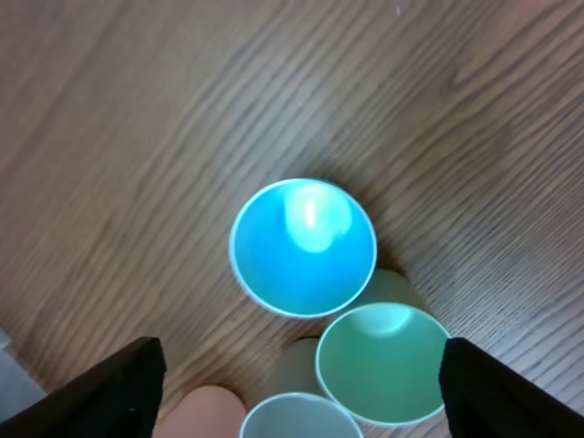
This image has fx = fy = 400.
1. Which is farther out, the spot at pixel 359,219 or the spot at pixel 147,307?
the spot at pixel 147,307
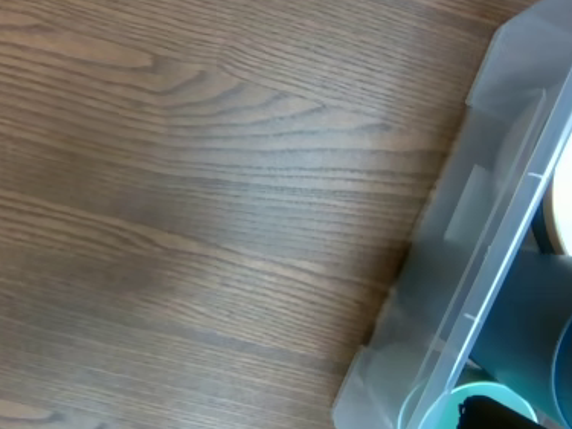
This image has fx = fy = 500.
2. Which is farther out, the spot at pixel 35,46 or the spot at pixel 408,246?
the spot at pixel 408,246
